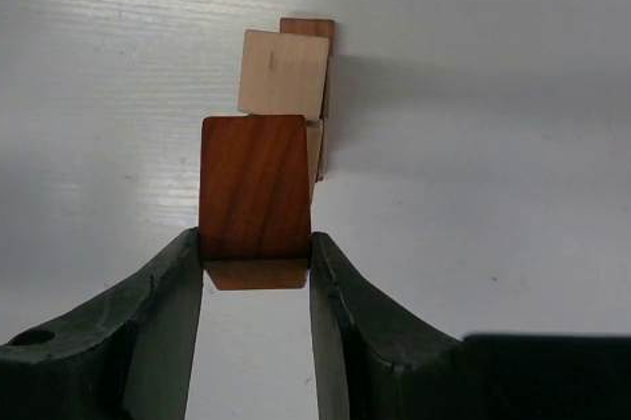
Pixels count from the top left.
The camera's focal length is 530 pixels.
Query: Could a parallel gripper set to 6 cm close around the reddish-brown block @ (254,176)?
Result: Yes
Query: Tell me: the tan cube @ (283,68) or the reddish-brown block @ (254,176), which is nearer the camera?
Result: reddish-brown block
